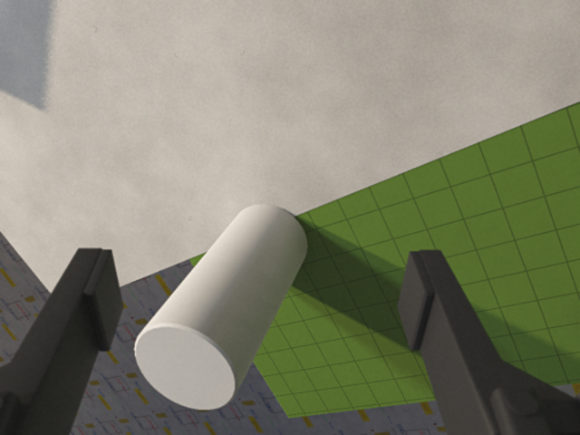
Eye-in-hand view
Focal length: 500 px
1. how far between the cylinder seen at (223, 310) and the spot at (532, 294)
13.7 cm
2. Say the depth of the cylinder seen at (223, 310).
17.4 cm
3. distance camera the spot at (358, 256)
23.7 cm
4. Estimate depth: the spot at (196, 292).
17.9 cm
